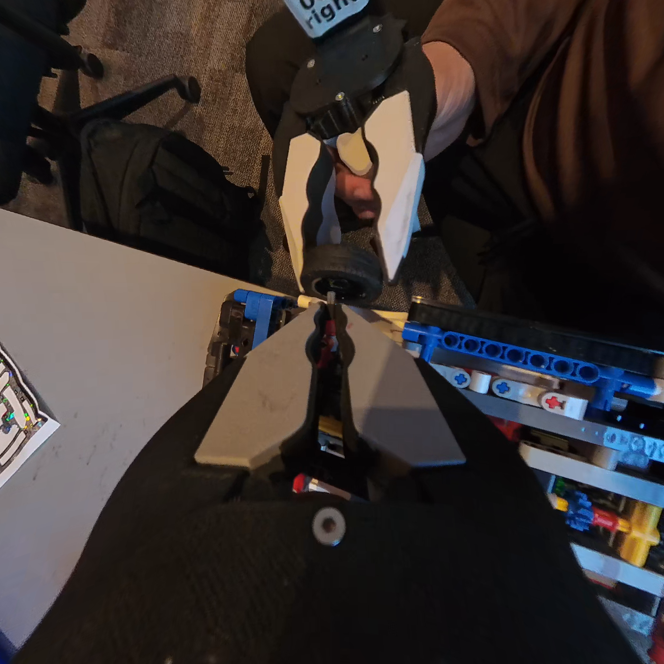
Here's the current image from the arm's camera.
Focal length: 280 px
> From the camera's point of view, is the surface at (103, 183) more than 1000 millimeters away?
No
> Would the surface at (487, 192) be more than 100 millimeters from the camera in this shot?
Yes
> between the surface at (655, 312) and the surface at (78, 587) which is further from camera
surface at (655, 312)
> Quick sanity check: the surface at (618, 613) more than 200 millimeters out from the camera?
No
